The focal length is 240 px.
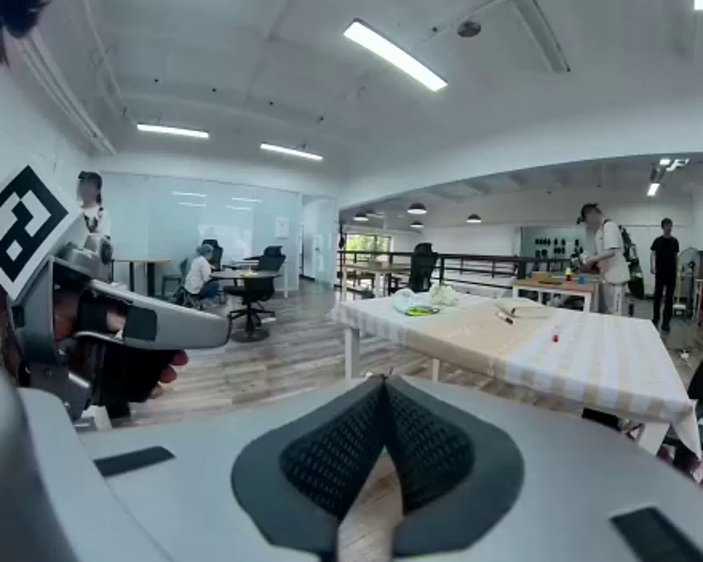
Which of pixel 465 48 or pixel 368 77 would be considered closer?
pixel 465 48

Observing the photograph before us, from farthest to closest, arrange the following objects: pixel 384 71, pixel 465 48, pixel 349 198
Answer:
pixel 349 198 → pixel 384 71 → pixel 465 48

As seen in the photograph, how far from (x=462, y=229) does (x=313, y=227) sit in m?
3.948

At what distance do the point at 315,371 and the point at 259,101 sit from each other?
16.059ft

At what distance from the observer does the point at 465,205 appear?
222.28 inches

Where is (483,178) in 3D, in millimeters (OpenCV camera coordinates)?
(2062, -1619, 3240)

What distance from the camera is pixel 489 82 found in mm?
2551

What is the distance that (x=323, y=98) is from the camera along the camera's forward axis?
3803 millimetres

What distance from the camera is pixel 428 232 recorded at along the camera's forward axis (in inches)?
234.19

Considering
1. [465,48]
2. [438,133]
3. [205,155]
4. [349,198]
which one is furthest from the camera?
[349,198]

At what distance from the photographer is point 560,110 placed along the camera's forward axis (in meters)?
2.002

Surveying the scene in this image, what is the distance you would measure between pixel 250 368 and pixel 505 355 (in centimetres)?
222.6

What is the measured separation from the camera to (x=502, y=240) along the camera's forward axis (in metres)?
5.062

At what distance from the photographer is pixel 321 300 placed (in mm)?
5189

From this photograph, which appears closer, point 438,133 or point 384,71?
point 384,71

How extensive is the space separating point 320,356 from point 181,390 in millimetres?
1321

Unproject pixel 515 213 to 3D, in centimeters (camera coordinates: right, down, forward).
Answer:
(390.8, -159.2, 483.6)

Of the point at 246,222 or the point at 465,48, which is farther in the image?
the point at 246,222

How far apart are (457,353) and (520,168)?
334.5cm

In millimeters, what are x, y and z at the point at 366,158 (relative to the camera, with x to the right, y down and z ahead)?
(314, -2899, 5293)

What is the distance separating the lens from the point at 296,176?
5.533 m

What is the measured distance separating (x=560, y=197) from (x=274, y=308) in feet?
21.370

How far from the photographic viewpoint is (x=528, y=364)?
1.617 ft
